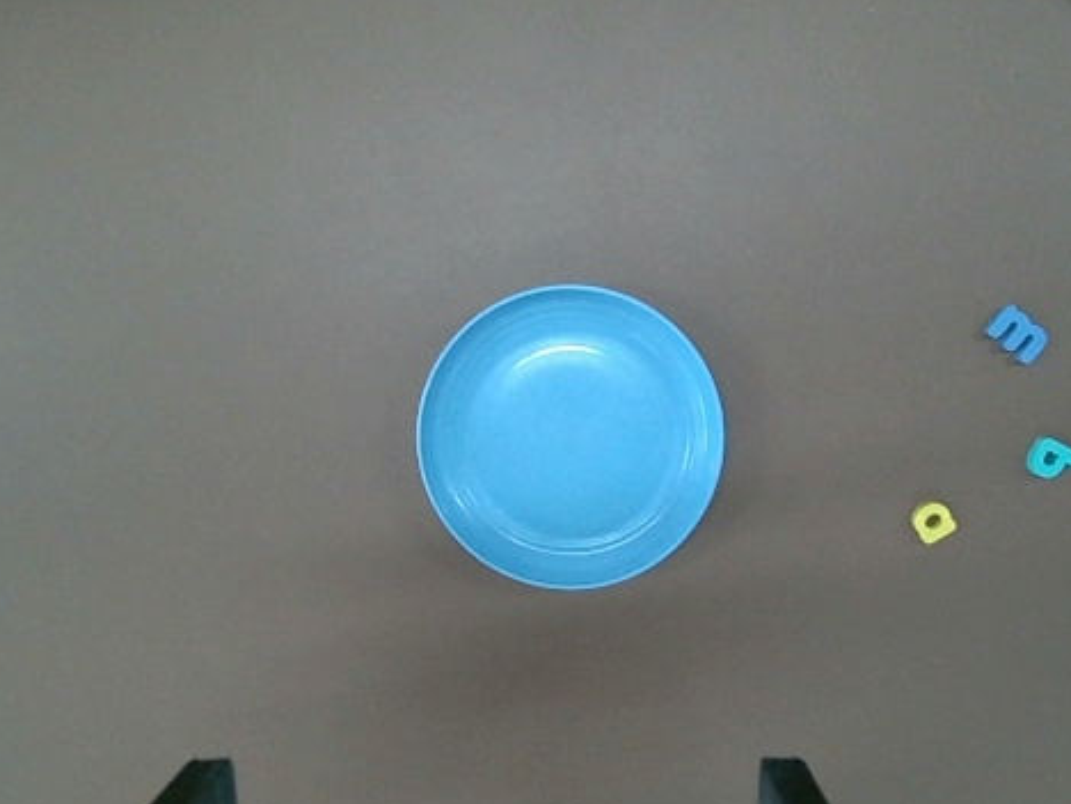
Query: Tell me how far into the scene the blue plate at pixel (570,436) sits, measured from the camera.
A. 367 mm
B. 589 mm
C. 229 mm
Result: B.
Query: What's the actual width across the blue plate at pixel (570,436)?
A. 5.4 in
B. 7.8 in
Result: B.
